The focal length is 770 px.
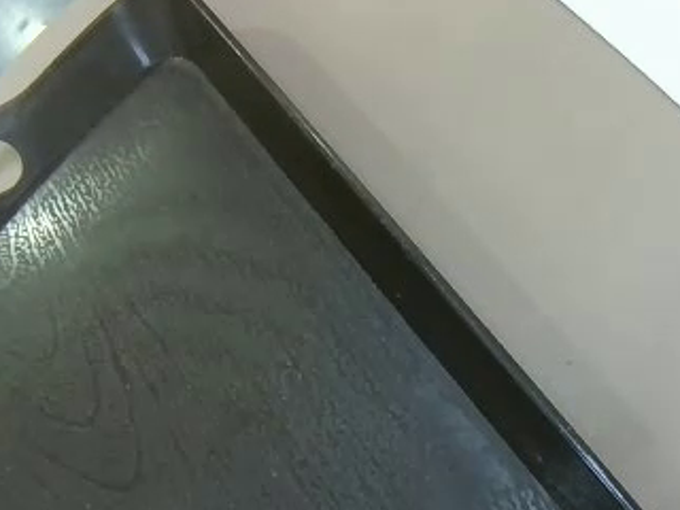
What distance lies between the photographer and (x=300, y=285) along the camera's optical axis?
264mm

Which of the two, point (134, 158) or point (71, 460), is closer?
point (71, 460)

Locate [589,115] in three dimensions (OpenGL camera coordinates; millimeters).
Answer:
(85, 49, -253)

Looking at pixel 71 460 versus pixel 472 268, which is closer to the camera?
pixel 472 268

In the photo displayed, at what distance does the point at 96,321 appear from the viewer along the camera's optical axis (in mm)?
287

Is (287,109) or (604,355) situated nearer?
(604,355)

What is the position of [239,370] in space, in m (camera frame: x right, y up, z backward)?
(-0.036, -0.040, -0.264)

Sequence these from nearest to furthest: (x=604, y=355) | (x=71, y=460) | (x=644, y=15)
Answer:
1. (x=604, y=355)
2. (x=644, y=15)
3. (x=71, y=460)

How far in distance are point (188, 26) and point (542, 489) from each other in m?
0.224

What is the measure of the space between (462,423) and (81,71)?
0.211 m

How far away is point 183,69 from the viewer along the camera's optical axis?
304mm

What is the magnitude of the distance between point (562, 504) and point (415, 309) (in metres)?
0.078

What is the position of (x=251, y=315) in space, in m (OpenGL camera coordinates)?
(-0.031, -0.021, -0.267)

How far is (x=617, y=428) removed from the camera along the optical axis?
0.225m

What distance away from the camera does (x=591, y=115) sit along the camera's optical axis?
25.2 centimetres

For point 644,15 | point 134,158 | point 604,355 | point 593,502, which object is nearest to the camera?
point 593,502

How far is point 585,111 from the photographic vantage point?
25.3 centimetres

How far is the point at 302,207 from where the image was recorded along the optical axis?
0.888 ft

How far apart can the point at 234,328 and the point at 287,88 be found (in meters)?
0.094

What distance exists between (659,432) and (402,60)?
0.160 m

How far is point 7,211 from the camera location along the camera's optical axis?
1.035 feet

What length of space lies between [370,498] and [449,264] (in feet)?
0.267

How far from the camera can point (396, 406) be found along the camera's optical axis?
0.244 m
